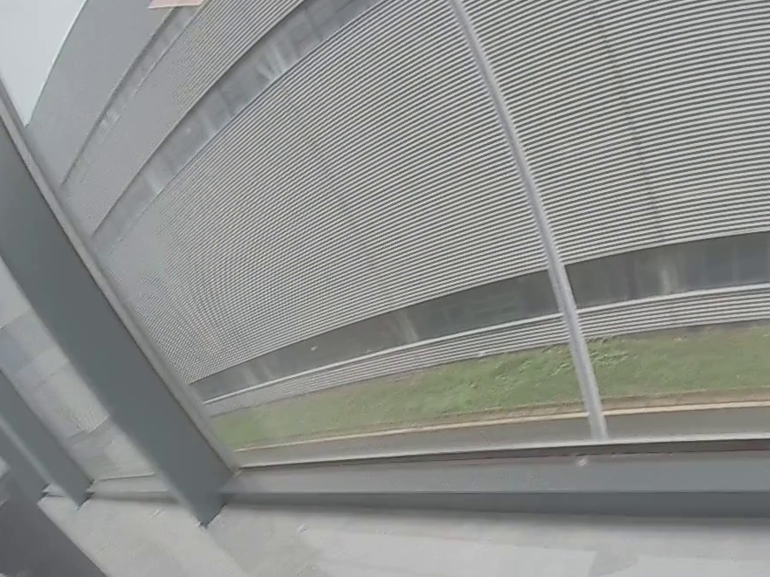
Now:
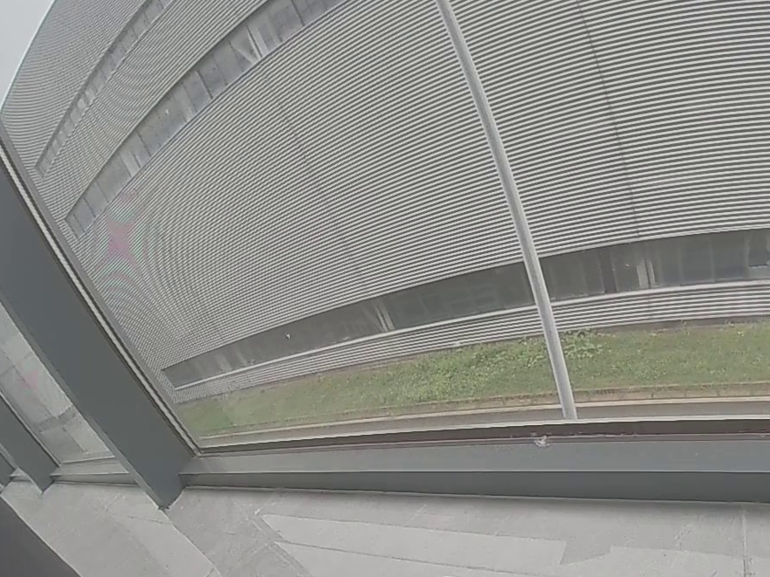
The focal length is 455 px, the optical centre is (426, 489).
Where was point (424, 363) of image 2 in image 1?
[452, 373]
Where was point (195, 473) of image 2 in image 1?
[235, 491]
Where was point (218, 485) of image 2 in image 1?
[258, 503]
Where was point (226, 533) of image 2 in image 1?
[260, 544]
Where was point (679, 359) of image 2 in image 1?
[707, 363]
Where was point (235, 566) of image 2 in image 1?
[270, 576]
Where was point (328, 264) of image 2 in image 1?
[354, 278]
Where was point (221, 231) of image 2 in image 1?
[246, 249]
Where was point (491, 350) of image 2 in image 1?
[518, 359]
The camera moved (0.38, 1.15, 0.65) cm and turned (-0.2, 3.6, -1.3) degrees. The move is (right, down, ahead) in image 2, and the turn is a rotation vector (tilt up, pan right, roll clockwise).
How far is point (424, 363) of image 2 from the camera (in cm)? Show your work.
Same point in image 1: (452, 373)
Lens distortion: small
Corrected for the turn = (452, 373) rotated by (0.2, -3.6, 1.3) degrees = (426, 372)
Parallax in y = 372 - 363 = 9 px, too small to triangulate
Depth by eye ~ 63.7 cm
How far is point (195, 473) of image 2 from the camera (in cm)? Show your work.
Same point in image 1: (235, 491)
Lens distortion: too large to triangulate
Depth by eye ~ 103.0 cm
